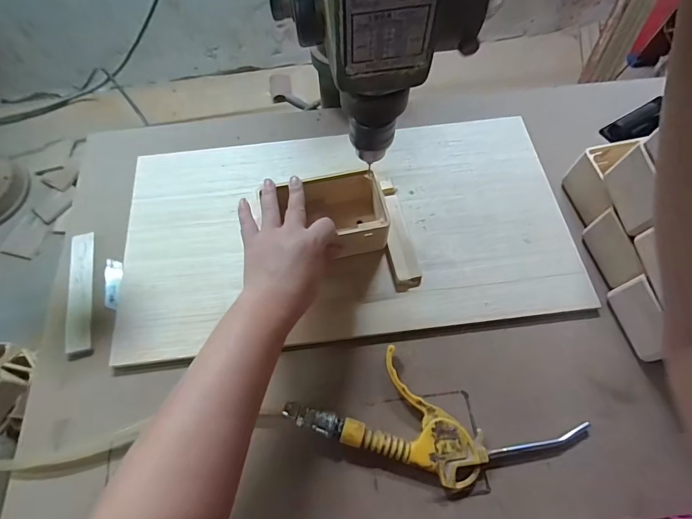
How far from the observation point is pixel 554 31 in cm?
114.2

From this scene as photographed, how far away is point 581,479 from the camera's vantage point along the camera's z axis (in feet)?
1.099

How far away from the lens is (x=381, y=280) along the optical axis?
0.404 meters

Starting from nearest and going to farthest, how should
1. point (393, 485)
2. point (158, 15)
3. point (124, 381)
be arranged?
point (393, 485) → point (124, 381) → point (158, 15)

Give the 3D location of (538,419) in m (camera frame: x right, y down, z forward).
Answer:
(0.180, 0.150, 0.359)

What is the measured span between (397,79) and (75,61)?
1155mm

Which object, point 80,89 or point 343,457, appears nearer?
point 343,457

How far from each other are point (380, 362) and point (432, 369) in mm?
51

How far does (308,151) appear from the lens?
47.5 cm

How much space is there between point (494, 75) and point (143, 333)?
52.01 inches

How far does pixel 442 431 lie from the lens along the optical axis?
33.4 centimetres

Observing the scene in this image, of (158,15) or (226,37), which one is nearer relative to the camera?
(158,15)

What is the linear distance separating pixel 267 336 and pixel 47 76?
122.0 cm

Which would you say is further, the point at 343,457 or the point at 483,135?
the point at 483,135

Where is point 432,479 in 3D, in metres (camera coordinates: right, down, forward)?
(0.075, 0.192, 0.334)

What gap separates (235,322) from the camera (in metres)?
0.285

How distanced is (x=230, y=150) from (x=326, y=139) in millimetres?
122

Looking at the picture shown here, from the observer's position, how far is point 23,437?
0.352 m

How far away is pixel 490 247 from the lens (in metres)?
0.418

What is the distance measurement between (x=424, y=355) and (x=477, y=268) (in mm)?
111

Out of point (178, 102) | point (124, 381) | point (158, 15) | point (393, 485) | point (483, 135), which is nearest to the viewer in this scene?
point (393, 485)

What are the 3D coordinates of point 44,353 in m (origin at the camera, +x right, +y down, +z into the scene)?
(-0.306, 0.096, 0.381)

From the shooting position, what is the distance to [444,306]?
391 mm
